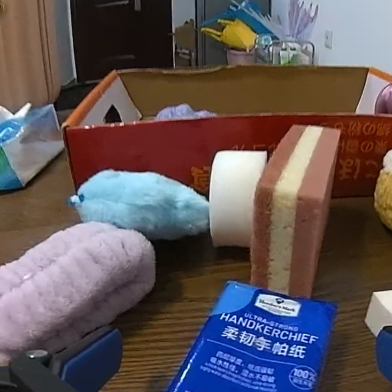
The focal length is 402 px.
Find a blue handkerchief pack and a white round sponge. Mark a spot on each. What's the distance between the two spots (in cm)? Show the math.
Blue handkerchief pack: pixel (258, 359), depth ≈ 15.4 cm
White round sponge: pixel (233, 196), depth ≈ 22.5 cm
Gap across the image ≈ 7.2 cm
Depth gap = 22.5 - 15.4 = 7.1 cm
Total distance = sqrt(gap across the image^2 + depth gap^2) = sqrt(7.2^2 + 7.1^2) = 10.1 cm
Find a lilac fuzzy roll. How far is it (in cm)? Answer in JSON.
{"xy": [60, 284], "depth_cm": 16.9}
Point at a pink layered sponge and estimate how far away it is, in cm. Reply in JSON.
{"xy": [293, 208], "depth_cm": 18.0}
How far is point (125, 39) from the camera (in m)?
4.13
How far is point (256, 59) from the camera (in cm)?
218.6
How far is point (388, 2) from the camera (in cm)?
120.3
